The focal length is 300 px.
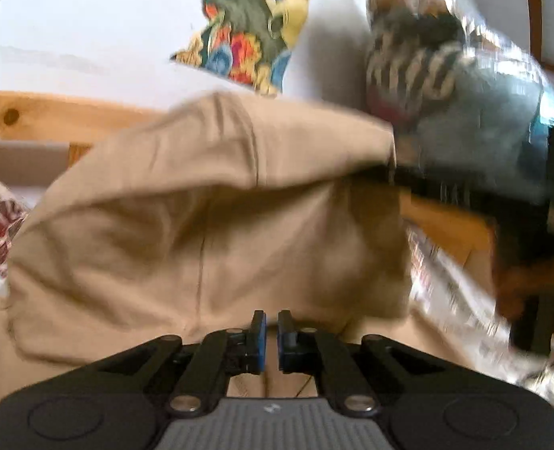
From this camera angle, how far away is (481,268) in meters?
0.465

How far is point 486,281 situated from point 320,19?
634mm

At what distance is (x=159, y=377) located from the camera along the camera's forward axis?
0.068 m

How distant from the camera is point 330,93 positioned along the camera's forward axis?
63.4 cm

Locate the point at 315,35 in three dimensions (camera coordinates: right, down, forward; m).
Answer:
(0.081, -0.407, 0.541)

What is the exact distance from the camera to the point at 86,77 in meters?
0.303

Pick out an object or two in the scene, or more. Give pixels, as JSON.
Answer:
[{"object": "large tan cotton hooded sweatshirt", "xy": [206, 208]}]

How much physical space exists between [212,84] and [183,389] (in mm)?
476

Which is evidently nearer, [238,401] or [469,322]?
[238,401]

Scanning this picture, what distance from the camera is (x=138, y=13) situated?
1.029 ft

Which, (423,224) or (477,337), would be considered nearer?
(477,337)

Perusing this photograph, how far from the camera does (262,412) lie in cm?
5.4

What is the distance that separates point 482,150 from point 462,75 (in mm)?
138

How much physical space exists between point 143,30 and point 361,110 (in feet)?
1.874

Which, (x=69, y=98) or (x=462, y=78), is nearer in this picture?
(x=69, y=98)

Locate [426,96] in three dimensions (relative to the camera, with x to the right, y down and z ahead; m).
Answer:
(0.273, -0.241, 0.461)

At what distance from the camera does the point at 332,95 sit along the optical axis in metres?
0.641

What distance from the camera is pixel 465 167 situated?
0.455 meters
